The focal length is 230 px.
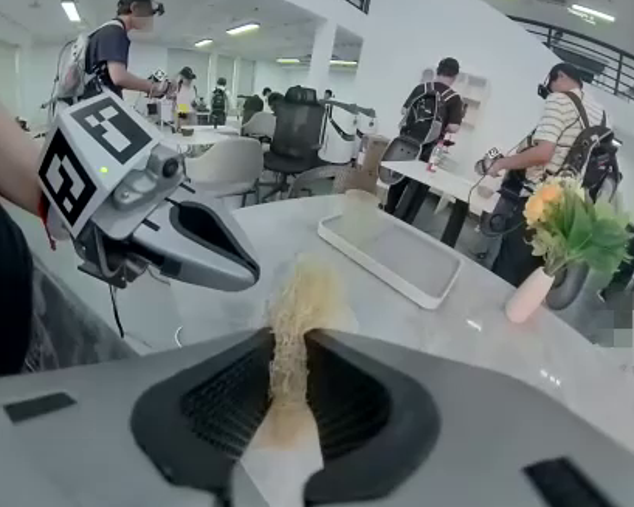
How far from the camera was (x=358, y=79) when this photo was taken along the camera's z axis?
3.39m

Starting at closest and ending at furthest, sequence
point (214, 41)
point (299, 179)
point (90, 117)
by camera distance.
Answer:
point (90, 117)
point (299, 179)
point (214, 41)

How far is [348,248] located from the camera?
19.77 inches

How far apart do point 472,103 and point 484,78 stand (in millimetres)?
387

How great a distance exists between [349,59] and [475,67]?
234.4cm

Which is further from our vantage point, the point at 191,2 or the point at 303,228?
the point at 191,2

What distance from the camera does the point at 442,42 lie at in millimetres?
2353

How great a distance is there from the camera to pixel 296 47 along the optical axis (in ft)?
11.53

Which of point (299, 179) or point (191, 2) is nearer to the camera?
point (299, 179)

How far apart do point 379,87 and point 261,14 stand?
2307mm

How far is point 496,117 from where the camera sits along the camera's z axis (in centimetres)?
234.4

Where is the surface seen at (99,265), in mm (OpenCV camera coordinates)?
(-151, 15, 128)

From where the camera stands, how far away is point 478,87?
2342 millimetres

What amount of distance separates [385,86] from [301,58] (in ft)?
6.62

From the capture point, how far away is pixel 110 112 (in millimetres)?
111

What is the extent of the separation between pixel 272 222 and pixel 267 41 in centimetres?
497.0

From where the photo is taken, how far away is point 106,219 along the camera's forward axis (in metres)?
0.12

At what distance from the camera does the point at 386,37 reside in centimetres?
280.6

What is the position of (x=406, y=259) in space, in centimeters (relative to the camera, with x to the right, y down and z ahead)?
(20.6, 1.8, 53.0)

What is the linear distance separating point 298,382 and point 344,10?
464.4cm

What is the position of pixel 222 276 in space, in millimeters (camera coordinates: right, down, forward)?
(-71, 19, 170)

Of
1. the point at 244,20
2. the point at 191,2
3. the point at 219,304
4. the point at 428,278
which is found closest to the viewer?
the point at 219,304
